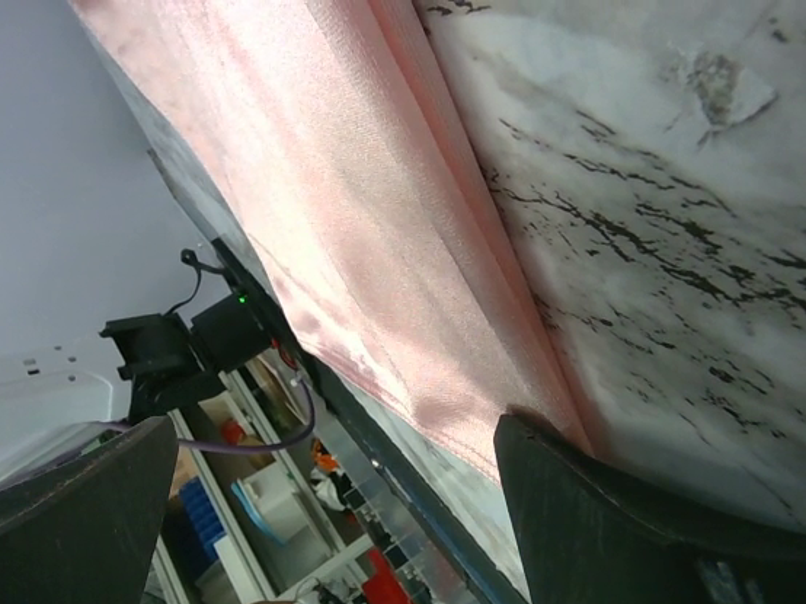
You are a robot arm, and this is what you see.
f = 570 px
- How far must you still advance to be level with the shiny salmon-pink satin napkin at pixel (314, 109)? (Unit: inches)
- Approx. 1.9 in.
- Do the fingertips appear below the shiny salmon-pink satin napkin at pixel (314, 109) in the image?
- Yes.
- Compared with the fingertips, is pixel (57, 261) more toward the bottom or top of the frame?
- Top.
